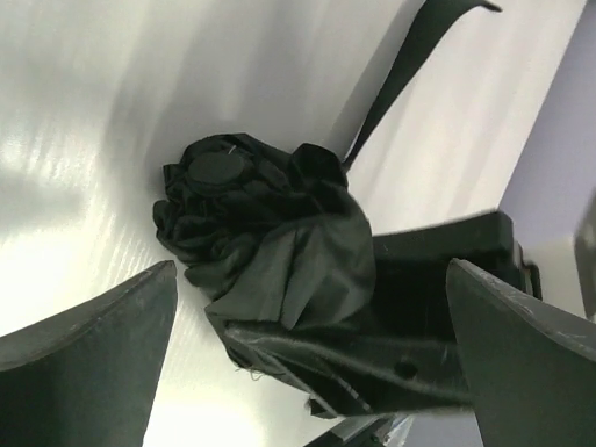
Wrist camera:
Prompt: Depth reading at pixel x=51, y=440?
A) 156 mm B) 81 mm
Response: B

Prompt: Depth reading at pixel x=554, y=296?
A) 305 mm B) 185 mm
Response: B

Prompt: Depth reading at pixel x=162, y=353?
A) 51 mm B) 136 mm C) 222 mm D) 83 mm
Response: B

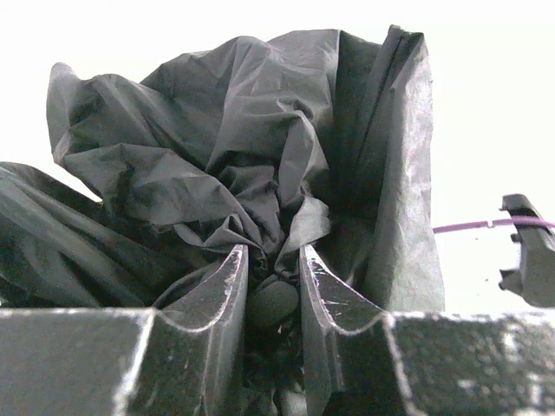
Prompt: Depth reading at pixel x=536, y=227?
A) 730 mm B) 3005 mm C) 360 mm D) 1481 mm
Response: C

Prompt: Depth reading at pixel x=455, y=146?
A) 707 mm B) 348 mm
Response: A

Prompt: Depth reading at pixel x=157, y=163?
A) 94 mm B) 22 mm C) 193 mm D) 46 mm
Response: C

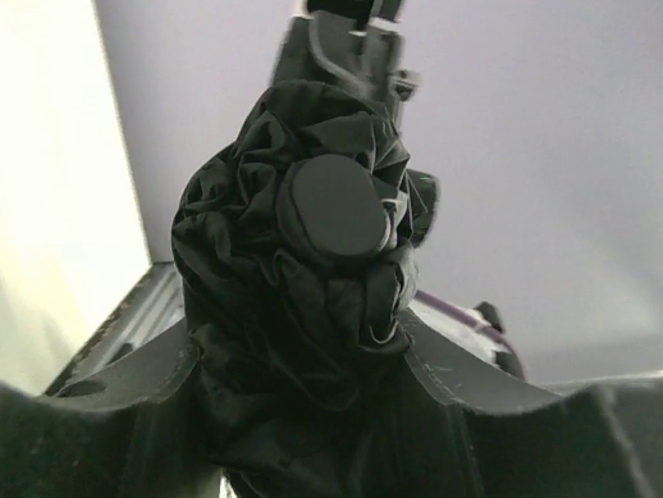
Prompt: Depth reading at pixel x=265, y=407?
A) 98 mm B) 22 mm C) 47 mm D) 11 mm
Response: A

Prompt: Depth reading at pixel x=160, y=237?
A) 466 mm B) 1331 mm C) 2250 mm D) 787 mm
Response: D

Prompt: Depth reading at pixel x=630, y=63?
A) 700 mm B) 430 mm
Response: A

